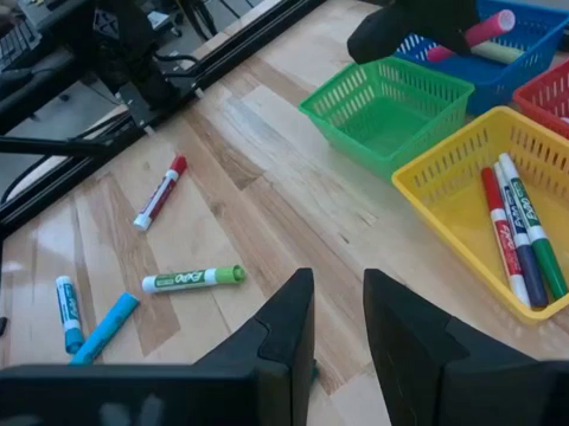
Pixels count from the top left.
Q1. Distance from the spot at (256, 232) to the spot at (422, 75)? I need it in inches. Reply in plain English.
A1. Measured in 3D, the distance from the spot at (422, 75) to the spot at (256, 232) is 9.3 in.

Q2. Distance from the spot at (383, 218) to the spot at (288, 285)? I need it in inches. Reply in plain English.
A2. Measured in 3D, the distance from the spot at (288, 285) to the spot at (383, 218) is 11.2 in.

Q3. Distance from the spot at (534, 135) to the spot at (351, 120)? I need it in inches. Reply in plain English.
A3. Measured in 3D, the distance from the spot at (351, 120) to the spot at (534, 135) is 8.3 in.

Q4. I'm trying to figure out how much farther back the spot at (164, 144) is than the spot at (256, 232). Any idea? I need it in inches. Reply in plain English.
A4. The camera's distance to the spot at (164, 144) is greater than its distance to the spot at (256, 232) by 8.1 in.

Q5. Which one is closer to the lens, the spot at (383, 218) or the spot at (351, 120), in this image? Reply in plain English.
A5. The spot at (383, 218) and the spot at (351, 120) differ in depth, and the closer of them is the spot at (383, 218).

Q6. Checking: how far is the spot at (288, 285) from my camera right now? I need it in inches. Reply in plain English.
A6. Judging by eye, the spot at (288, 285) is 3.7 in from the camera.

Q7. How much greater is the camera distance to the spot at (422, 75) than to the spot at (534, 135)? I need it in inches. Reply in plain English.
A7. The distance from the camera to the spot at (422, 75) exceeds that to the spot at (534, 135) by 3.7 in.

